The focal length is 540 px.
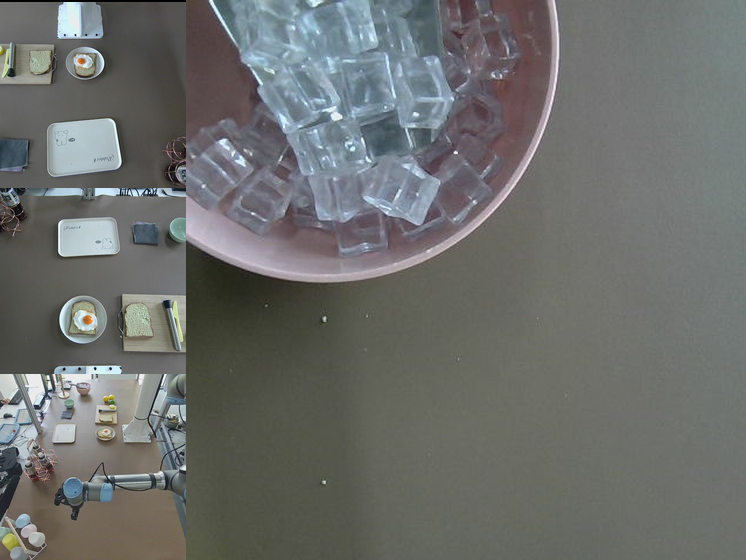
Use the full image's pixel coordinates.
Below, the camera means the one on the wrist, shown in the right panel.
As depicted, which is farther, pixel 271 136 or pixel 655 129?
pixel 655 129

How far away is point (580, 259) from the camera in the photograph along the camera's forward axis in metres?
0.329

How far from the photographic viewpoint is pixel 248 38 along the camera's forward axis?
23.0 centimetres

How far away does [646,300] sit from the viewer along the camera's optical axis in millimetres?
332

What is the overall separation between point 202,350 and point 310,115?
168mm

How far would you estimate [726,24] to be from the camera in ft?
1.068

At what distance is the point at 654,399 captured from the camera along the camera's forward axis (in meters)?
0.335

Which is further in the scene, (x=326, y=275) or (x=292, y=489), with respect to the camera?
(x=292, y=489)

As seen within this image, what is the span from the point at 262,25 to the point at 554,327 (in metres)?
0.220

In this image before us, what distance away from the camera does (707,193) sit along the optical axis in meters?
0.330

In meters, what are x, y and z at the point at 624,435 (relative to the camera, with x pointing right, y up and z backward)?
(0.100, -0.097, -0.335)

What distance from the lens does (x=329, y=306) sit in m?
0.326

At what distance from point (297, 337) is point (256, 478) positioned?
0.293 ft

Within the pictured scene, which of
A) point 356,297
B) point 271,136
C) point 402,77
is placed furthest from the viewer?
point 356,297

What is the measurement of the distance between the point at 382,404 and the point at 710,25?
306mm

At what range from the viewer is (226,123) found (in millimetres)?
276

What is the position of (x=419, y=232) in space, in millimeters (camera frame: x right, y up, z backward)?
(-23, 23, -267)
